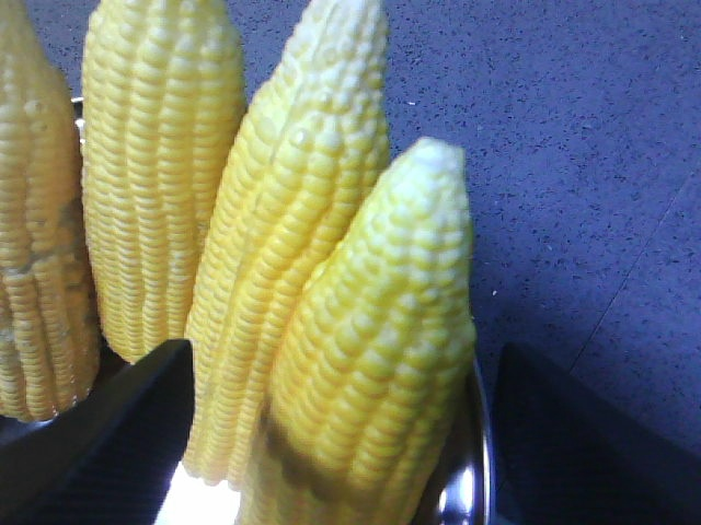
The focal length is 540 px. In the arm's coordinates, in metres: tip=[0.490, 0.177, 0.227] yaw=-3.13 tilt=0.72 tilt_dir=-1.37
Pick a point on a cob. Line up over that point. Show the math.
Cob: at (164, 59)
Spot straight below the gripper: (348, 381)
Offset right in the picture ≈ -0.042 m
Offset up in the picture ≈ 0.072 m
Picture right, in the arm's axes = (cos(yaw), sin(yaw)) = (cos(-3.13), sin(-3.13)) = (-1.000, -0.012)
Picture up, in the arm's axes = (-sin(yaw), cos(yaw)) = (0.012, -1.000)
Move = offset right × picture right + offset up × picture up = -0.042 × (-1.000, -0.012) + 0.072 × (0.012, -1.000) = (0.043, -0.071) m
Target = tip + move = (0.490, 0.177) + (0.043, -0.071) = (0.533, 0.106) m
Distance to move = √(0.043² + (-0.071)²) = 0.083 m
Already lined up (within 0.02 m)? 0.083 ≥ 0.02, so no
